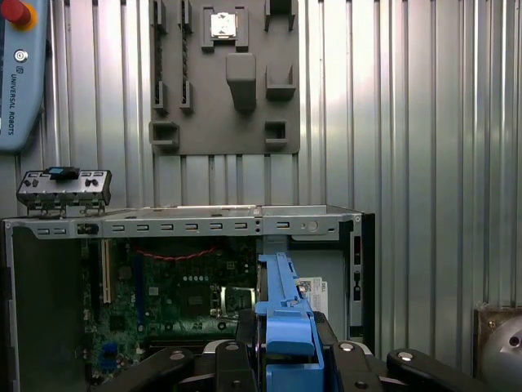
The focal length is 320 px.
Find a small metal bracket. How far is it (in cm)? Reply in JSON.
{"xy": [64, 190], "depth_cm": 32.5}
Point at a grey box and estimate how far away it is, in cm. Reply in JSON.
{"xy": [330, 265], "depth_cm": 30.6}
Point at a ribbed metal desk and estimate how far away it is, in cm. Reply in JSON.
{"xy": [408, 107], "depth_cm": 46.1}
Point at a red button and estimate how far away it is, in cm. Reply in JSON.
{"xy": [16, 12], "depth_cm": 39.9}
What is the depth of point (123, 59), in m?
0.455
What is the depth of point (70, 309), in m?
0.418
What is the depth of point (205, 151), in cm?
45.5
